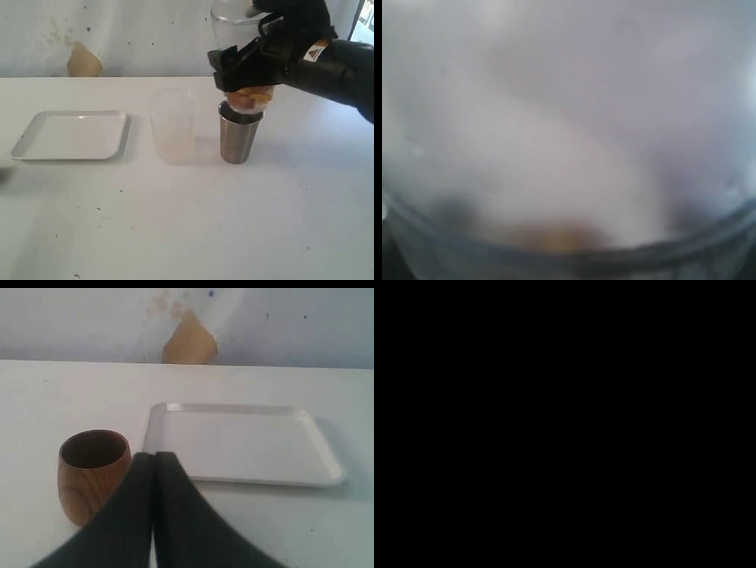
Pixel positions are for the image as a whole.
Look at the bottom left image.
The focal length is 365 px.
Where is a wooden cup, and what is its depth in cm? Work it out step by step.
Position in the image: (93, 471)
Opposite edges: (62, 508), (113, 431)
Apparent size = sqrt((113 - 62)^2 + (508 - 431)^2) = 92 px
Actual size: about 8.7 cm
Distance from the camera = focal length * actual size / apparent size = 365 * 8.7 / 92 = 34.5 cm
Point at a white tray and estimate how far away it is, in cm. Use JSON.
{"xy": [242, 444], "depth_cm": 48.4}
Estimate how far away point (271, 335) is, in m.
0.735
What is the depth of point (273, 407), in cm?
55.6
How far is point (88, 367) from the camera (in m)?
0.727
